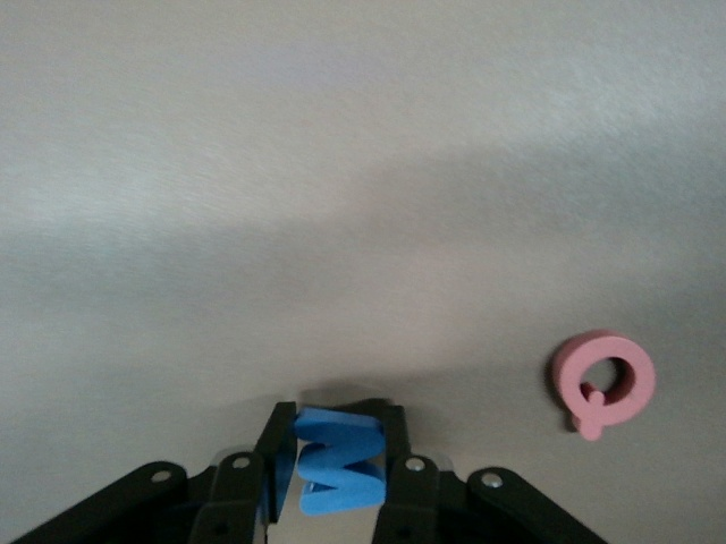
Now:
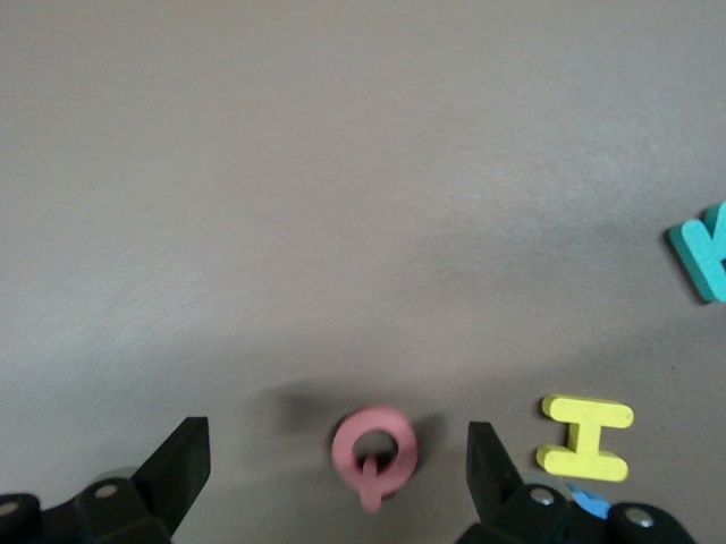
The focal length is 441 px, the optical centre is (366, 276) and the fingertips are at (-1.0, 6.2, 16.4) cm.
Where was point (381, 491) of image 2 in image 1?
[605, 421]
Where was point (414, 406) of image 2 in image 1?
[659, 335]
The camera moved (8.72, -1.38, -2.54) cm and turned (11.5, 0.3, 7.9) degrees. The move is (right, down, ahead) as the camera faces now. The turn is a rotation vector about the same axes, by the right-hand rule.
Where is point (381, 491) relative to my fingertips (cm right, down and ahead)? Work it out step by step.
In image 1: (605, 421)
Lens distortion: small
Corrected for the turn = (605, 421) rotated by (-11.5, -0.3, -7.9) degrees = (648, 488)
Parallax in x = 648 − 381 = 267 px
Pixels from centre = 648 − 366 = 282 px
Depth = (focal length × move right − pixels from centre × move ahead) ÷ parallax = (441 × 8.72 − 282 × (-2.54)) ÷ 267 = (3845.52 − (-716.28)) ÷ 267 = 4561.8 ÷ 267 = 17.1 cm
Right of the camera = (x − centre x) × depth ÷ focal length = (381 − 366) × 17.1 ÷ 441 = 0.6 cm
Down from the camera = (y − centre y) × depth ÷ focal length = (491 − 276) × 17.1 ÷ 441 = 8.3 cm
Offset = (right, down, depth) − fingertips = (0.6, 8.3, 17.1) − (-1.0, 6.2, 16.4) = (1.6, 2.1, 0.7) cm
Between the fingers? no
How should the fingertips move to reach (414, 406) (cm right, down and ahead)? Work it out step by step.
In image 1: (659, 335)
Lens distortion: small
Corrected for the turn = (659, 335) rotated by (-11.5, -0.3, -7.9) degrees = (679, 385)
Parallax in x = 679 − 414 = 265 px
Pixels from centre = 679 − 366 = 313 px
Depth = (focal length × move right − pixels from centre × move ahead) ÷ parallax = (441 × 8.72 − 313 × (-2.54)) ÷ 265 = (3845.52 − (-795.02)) ÷ 265 = 4640.54 ÷ 265 = 17.5 cm
Right of the camera = (x − centre x) × depth ÷ focal length = (414 − 366) × 17.5 ÷ 441 = 1.9 cm
Down from the camera = (y − centre y) × depth ÷ focal length = (406 − 276) × 17.5 ÷ 441 = 5.2 cm
Offset = (right, down, depth) − fingertips = (1.9, 5.2, 17.5) − (-1.0, 6.2, 16.4) = (2.9, -1.0, 1.1) cm
Between the fingers? maybe
